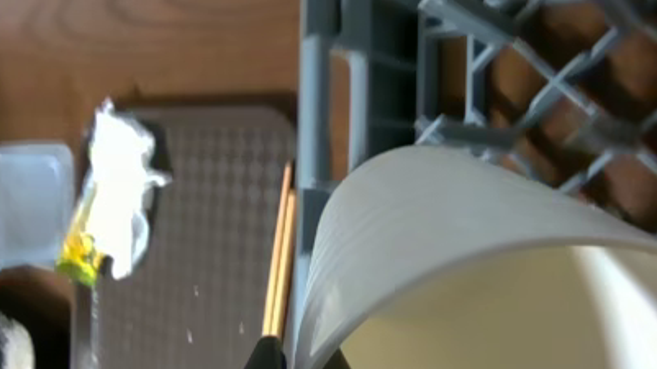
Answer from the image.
distance to pixel 5,79 minus distance to pixel 308,113 (centimetres) = 43.6
farther object (pixel 131,125 | pixel 53,220) = pixel 53,220
nearer of pixel 64,279 and pixel 164,53 = pixel 164,53
measured depth of pixel 77,72 (centimetres) = 55.4
